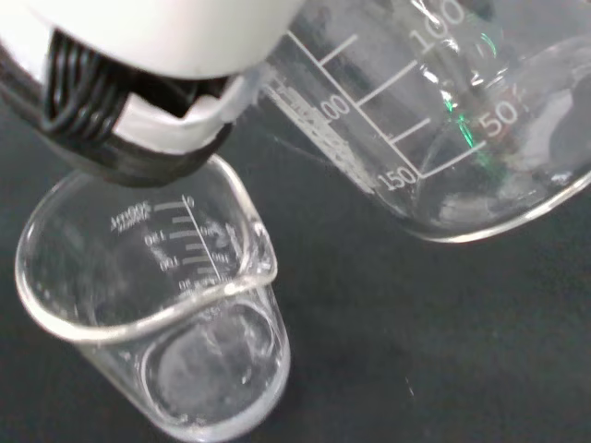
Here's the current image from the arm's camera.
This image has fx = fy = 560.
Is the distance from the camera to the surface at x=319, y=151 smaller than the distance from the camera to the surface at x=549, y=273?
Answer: No.
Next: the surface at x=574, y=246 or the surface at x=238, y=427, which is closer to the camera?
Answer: The surface at x=238, y=427.
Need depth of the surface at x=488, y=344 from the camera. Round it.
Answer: About 23 centimeters.
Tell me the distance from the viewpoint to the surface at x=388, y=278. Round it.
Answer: About 26 centimeters.
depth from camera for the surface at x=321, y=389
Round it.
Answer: About 23 centimeters.
